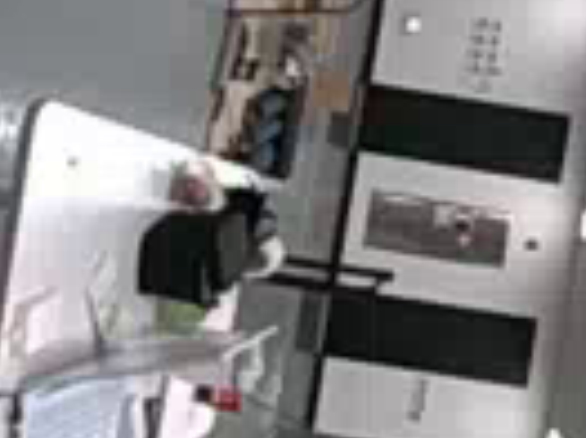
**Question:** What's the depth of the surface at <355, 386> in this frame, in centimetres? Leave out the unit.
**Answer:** 923.7

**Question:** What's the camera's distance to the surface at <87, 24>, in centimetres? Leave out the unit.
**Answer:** 315.0

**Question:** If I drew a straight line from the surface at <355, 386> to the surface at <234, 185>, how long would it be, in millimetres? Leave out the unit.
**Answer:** 7440

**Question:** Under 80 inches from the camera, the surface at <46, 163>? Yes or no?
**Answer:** yes

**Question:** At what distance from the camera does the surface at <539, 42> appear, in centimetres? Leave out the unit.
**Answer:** 860.7

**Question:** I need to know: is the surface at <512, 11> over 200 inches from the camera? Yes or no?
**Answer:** yes

